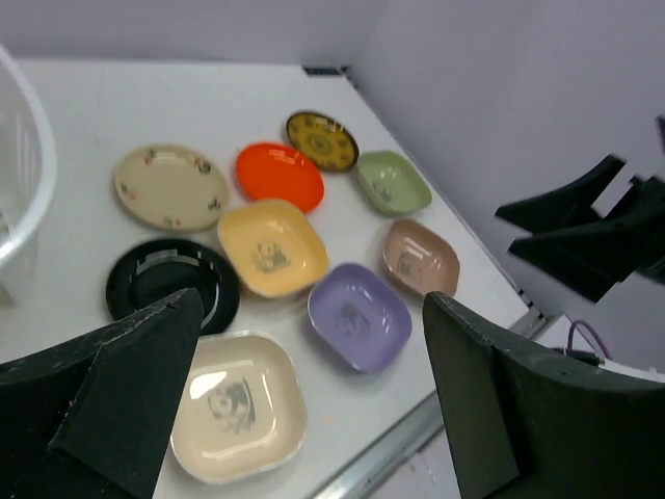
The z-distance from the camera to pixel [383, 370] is 22.3 inches.
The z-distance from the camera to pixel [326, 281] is 22.8 inches.
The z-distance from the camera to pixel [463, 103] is 32.8 inches.
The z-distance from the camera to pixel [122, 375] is 3.7 inches.
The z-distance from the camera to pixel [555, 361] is 3.2 inches.
